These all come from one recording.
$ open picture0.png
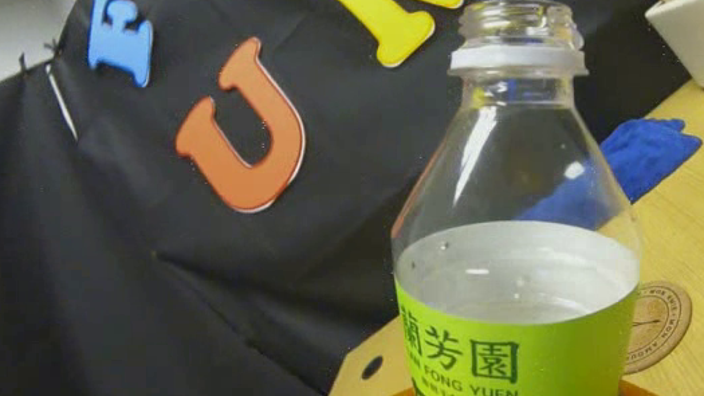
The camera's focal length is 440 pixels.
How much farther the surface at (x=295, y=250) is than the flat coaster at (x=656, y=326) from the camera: 54.4 centimeters.
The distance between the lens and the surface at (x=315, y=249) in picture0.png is 75.5 centimeters.
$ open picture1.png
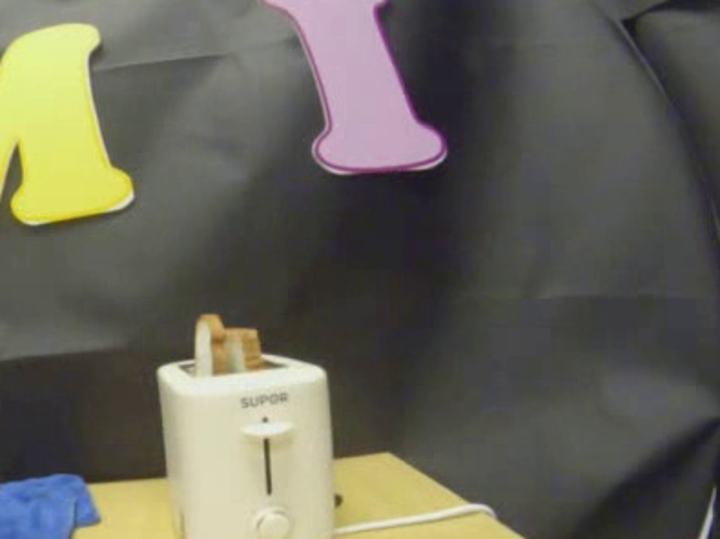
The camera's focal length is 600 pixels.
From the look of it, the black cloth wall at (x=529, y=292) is 78.6 centimeters from the camera.
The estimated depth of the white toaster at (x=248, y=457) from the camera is 42.9 centimeters.
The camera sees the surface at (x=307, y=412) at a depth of 45.4 centimeters.
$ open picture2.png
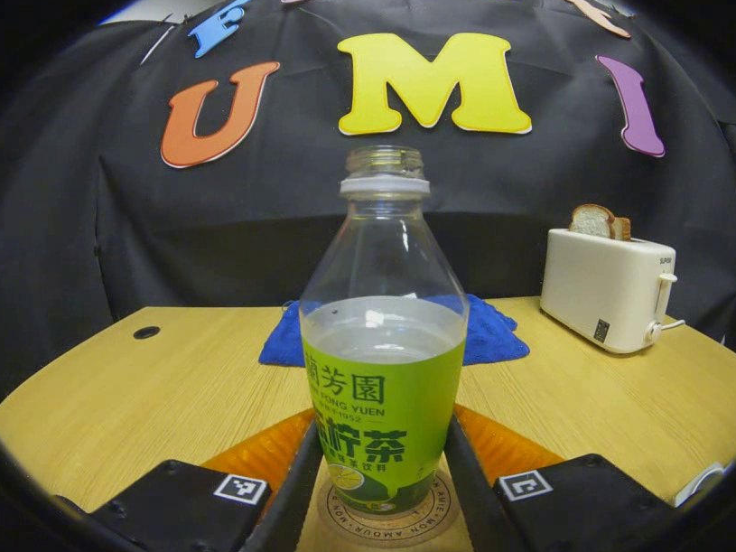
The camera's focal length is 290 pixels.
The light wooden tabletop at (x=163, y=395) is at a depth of 21.7 centimeters.
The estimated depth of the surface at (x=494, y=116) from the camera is 37.4 centimeters.
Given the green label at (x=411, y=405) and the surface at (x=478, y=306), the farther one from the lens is the surface at (x=478, y=306).
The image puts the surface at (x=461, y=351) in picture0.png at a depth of 8.3 centimeters.
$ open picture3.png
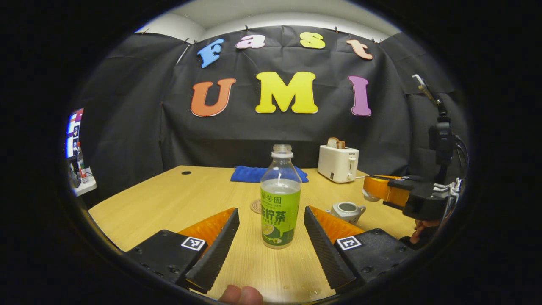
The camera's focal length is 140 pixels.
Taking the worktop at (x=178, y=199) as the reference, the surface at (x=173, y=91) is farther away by 32.2 centimeters.
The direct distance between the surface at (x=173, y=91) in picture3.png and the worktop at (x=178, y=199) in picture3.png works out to 81.2 centimeters.
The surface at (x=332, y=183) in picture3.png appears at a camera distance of 49.1 centimeters.
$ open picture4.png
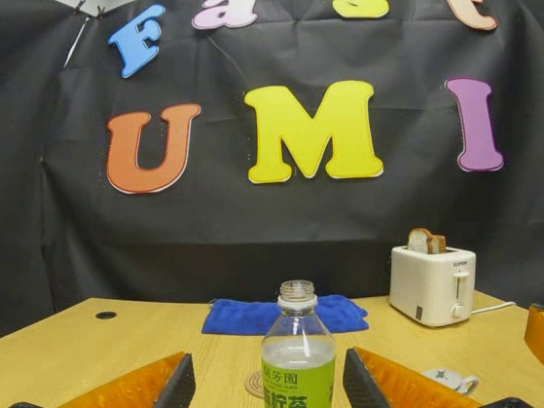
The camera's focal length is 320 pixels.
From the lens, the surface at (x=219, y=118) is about 79.1 centimeters away.
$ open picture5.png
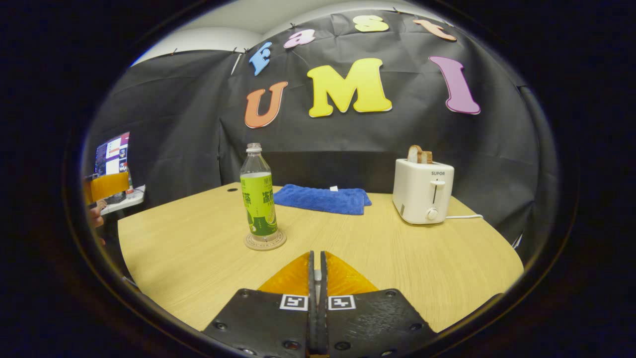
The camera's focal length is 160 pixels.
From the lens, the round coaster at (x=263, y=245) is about 29.1 centimeters away.
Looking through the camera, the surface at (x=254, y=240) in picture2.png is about 46.4 centimeters away.
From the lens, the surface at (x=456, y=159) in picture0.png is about 9.2 centimeters away.
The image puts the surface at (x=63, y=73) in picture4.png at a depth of 83.8 centimeters.
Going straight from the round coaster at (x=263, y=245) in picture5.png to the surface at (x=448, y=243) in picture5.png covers 37.9 centimeters.
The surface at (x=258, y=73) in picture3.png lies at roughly 64.6 centimeters from the camera.
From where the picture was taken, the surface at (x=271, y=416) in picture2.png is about 20.6 centimeters away.
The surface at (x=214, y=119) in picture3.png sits 67.3 centimeters from the camera.
